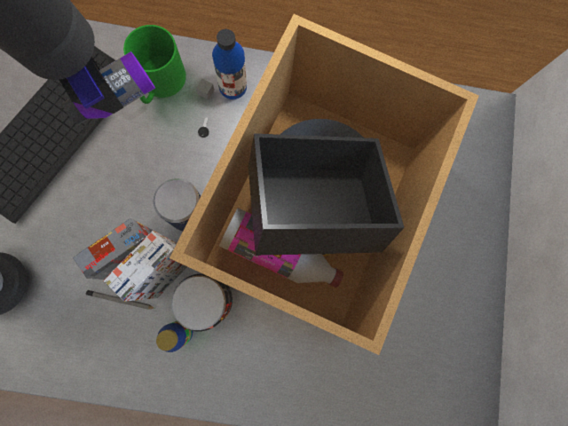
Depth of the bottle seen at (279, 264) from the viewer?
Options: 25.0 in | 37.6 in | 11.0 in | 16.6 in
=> 25.0 in
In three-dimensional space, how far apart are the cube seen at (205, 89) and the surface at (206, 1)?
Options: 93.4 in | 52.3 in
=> 52.3 in
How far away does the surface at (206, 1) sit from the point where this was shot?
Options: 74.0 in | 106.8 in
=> 74.0 in
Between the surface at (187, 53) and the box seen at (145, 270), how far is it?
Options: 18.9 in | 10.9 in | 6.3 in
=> 18.9 in
